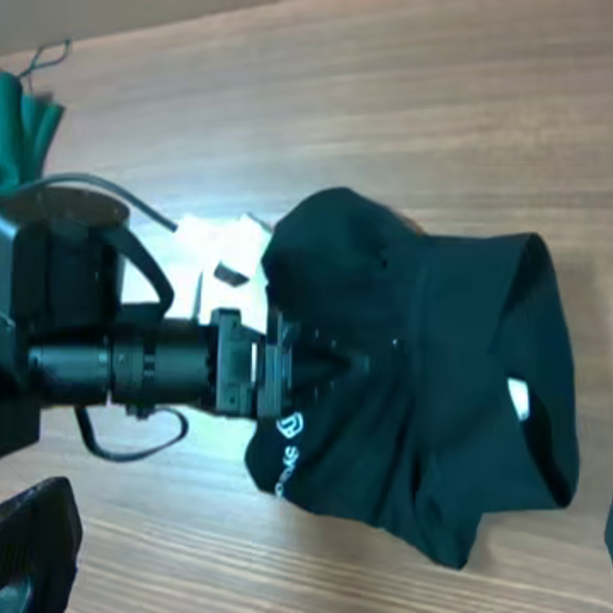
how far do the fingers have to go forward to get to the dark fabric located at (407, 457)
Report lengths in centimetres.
24.0 cm.
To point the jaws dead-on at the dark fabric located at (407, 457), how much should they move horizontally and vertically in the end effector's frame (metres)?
0.036 m right, 0.189 m down.
